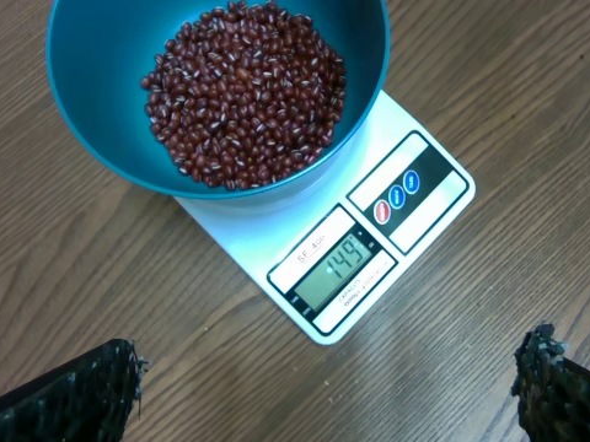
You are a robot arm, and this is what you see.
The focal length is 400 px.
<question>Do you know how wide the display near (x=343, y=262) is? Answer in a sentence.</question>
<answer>It measures about 2.1 centimetres.</answer>
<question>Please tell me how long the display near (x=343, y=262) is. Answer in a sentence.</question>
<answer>I'd guess 5.1 centimetres.</answer>
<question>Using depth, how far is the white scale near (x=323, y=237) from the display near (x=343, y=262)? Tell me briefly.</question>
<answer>roughly 2.0 centimetres</answer>
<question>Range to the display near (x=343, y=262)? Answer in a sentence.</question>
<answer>It's roughly 25.9 centimetres from the lens.</answer>
